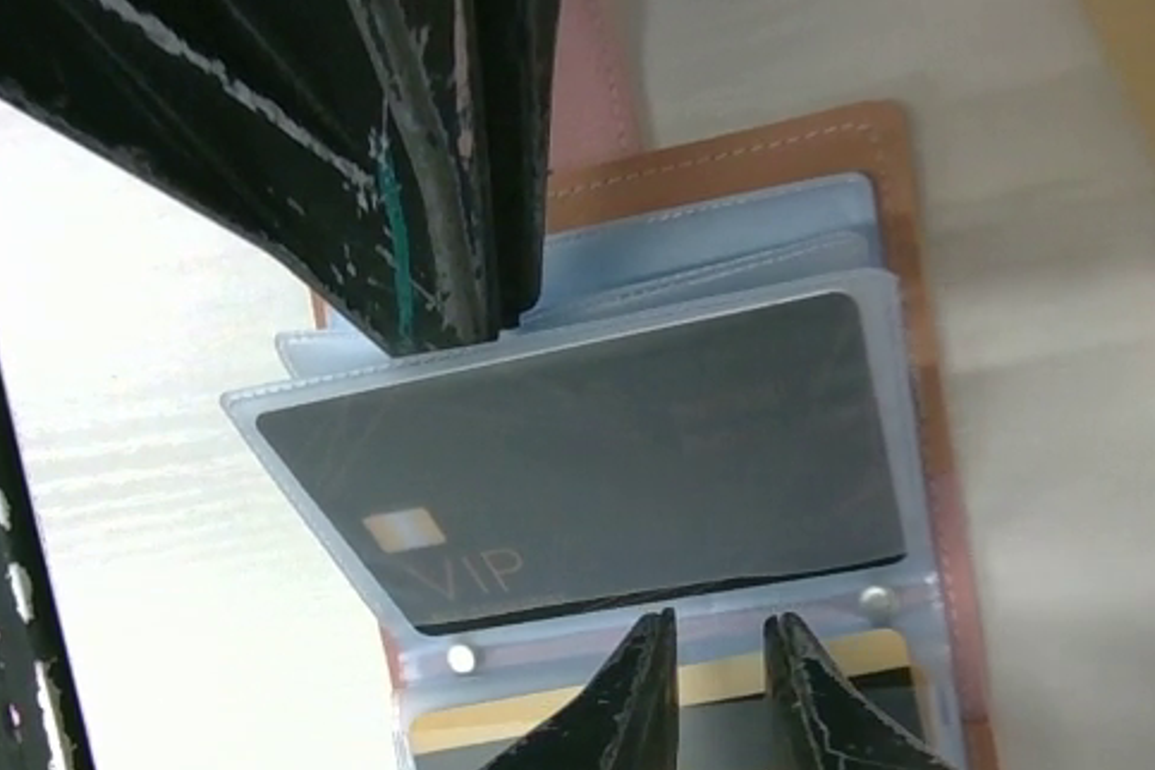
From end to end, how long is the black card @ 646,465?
Approx. 8.4 cm

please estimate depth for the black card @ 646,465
Approx. 14.9 cm

